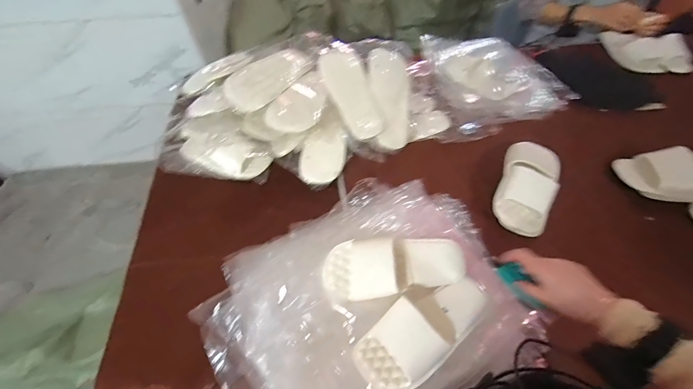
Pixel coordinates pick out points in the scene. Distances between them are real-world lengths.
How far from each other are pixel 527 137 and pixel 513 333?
0.527 metres

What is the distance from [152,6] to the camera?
1177 millimetres

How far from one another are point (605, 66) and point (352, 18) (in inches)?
57.74

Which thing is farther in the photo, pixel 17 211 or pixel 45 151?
pixel 45 151

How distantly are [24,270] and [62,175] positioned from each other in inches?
20.22

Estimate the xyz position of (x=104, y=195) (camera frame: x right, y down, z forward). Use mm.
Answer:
(-1301, 7, 1693)

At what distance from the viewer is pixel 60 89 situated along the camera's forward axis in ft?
5.100

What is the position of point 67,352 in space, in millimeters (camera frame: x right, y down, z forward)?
(-1034, 587, 1168)

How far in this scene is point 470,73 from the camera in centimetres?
91.2

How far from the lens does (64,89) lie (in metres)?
1.558

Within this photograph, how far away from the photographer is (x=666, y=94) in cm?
93.0

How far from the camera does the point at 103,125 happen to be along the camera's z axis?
67.58 inches

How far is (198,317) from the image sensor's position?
491mm

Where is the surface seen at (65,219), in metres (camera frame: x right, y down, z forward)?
(-1.416, 0.125, 1.589)

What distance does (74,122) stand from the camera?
1.661m

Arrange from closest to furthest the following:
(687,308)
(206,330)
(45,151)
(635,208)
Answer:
(206,330), (687,308), (635,208), (45,151)

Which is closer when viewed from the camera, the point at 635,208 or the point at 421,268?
the point at 421,268

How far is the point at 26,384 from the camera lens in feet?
3.593

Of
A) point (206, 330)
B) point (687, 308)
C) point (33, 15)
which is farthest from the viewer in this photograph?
point (33, 15)

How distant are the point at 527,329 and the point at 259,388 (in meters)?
0.434

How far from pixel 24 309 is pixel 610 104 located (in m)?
2.277

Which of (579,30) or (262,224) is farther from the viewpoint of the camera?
(579,30)

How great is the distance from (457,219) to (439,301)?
0.196 metres
